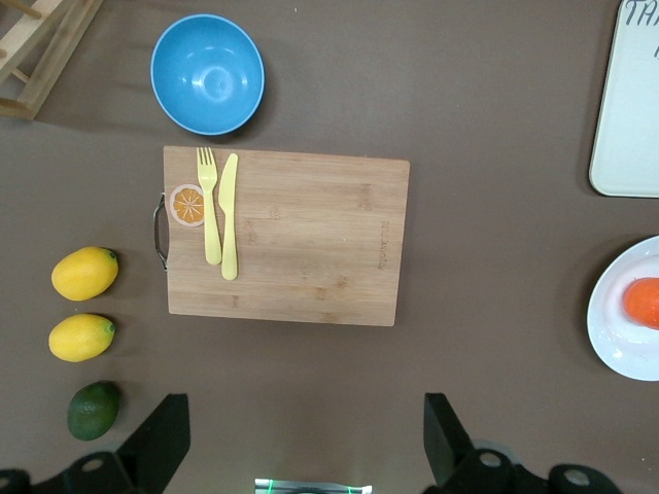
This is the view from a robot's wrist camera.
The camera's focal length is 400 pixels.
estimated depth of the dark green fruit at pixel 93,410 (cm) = 56.0
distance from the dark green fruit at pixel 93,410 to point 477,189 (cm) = 62.4
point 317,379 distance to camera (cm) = 61.3
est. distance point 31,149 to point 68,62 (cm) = 12.9
